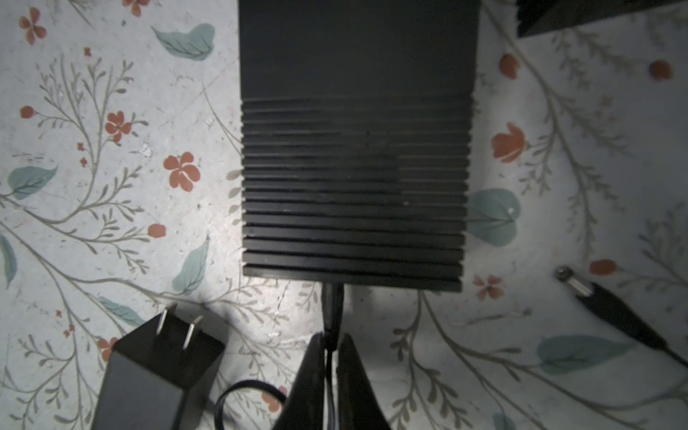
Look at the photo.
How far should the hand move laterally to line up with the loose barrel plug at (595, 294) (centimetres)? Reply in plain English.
I'd say 9.0cm to the right.
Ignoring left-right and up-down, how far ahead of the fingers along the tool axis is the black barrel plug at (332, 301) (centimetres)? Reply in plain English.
It's 0.6cm.
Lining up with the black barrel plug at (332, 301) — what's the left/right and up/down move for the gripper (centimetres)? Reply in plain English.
Slide 0.1cm to the right and 1.6cm up.
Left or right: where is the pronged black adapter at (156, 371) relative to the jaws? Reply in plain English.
Left for the pronged black adapter at (156, 371).
